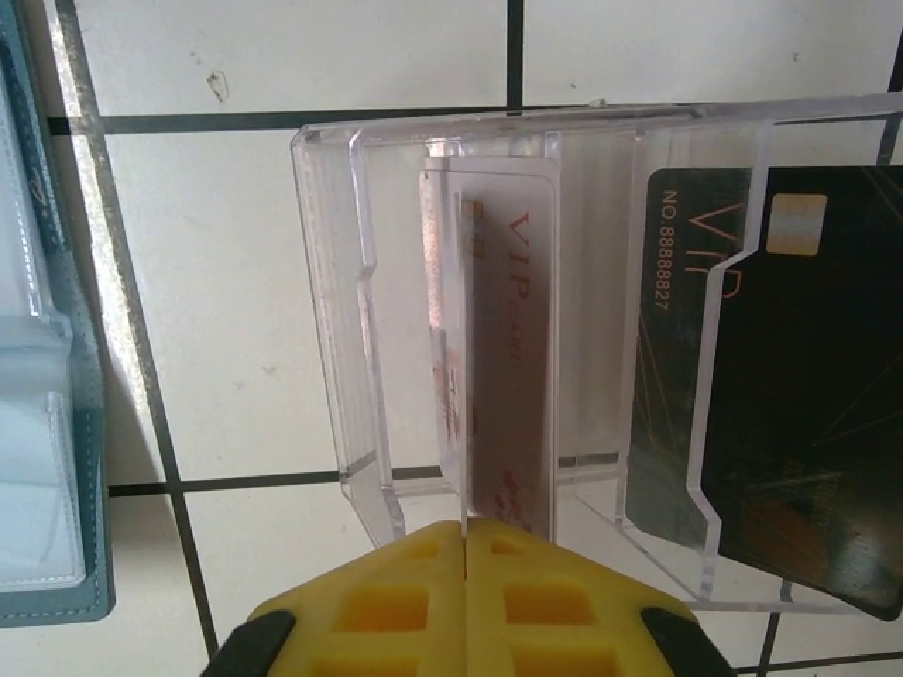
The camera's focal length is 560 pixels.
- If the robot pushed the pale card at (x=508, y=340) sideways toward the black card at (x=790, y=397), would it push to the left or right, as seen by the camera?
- right
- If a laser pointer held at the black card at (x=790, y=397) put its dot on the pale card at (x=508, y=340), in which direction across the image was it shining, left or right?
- left
